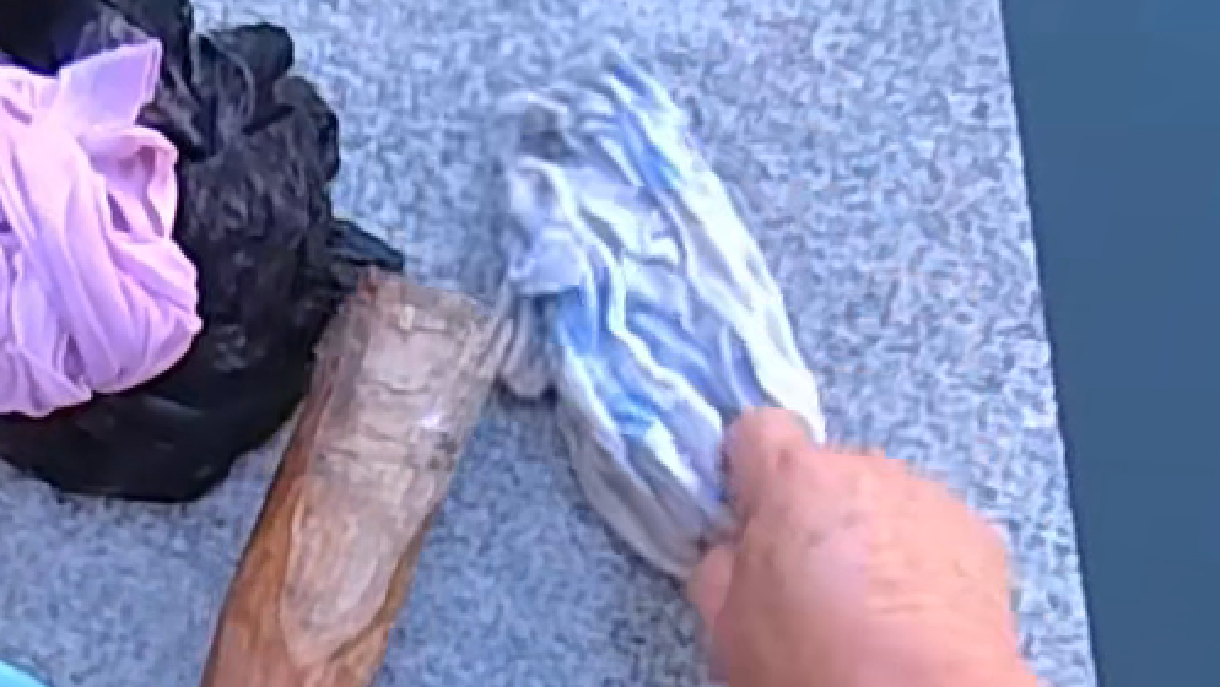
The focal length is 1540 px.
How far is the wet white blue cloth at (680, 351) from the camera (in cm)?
51.1
